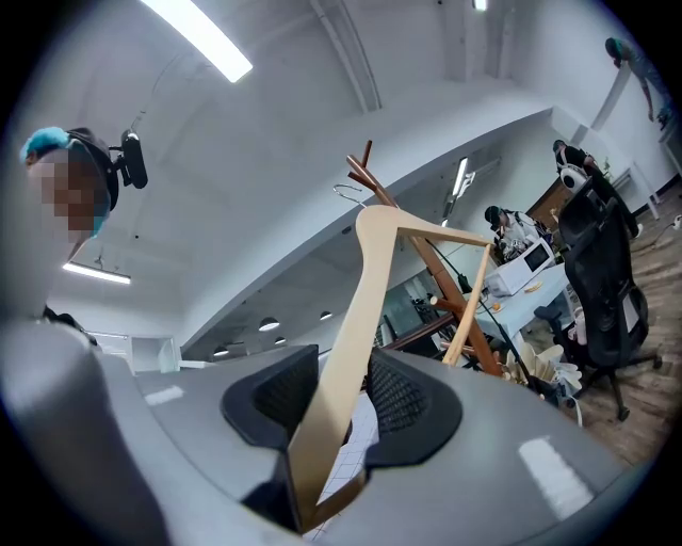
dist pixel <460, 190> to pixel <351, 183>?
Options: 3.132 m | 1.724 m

3.132 m

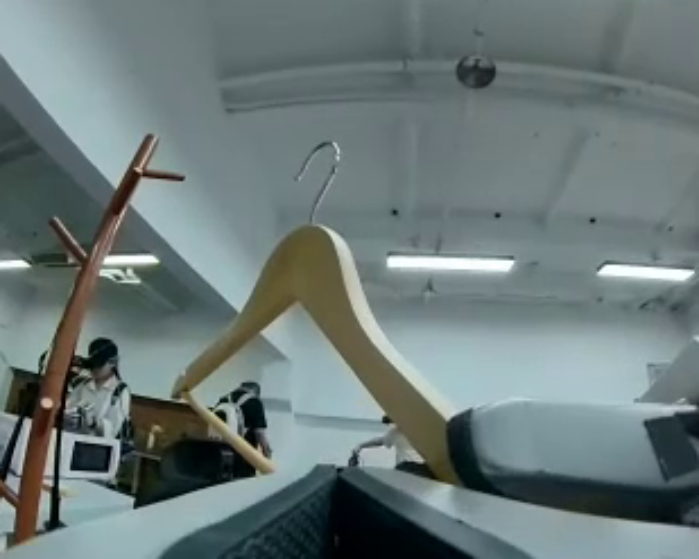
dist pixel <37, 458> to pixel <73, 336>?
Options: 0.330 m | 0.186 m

0.186 m

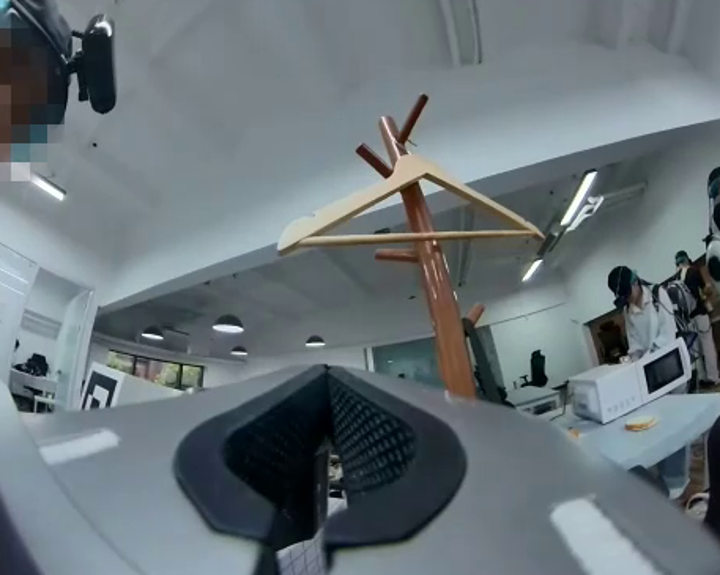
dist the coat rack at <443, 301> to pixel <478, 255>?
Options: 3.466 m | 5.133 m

5.133 m

